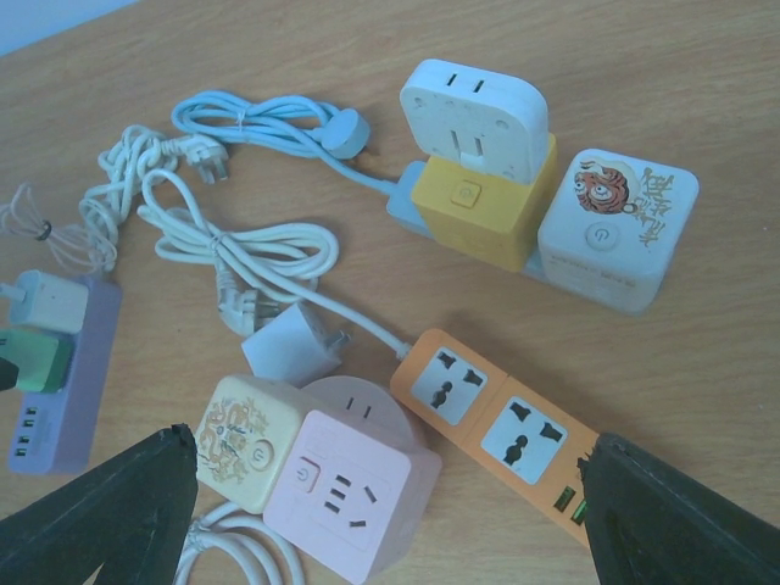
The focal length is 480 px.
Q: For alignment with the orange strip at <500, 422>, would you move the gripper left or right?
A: right
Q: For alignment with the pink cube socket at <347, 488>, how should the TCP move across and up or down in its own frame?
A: left: 19 mm, then down: 104 mm
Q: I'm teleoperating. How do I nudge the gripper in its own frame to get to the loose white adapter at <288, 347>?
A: left: 68 mm, then down: 102 mm, then forward: 198 mm
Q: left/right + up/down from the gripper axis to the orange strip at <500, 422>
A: right: 60 mm, then down: 105 mm
